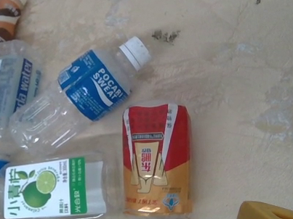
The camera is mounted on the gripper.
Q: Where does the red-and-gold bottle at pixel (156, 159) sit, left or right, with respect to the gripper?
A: right
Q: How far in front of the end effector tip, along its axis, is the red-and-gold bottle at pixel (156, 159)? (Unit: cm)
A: 11.8
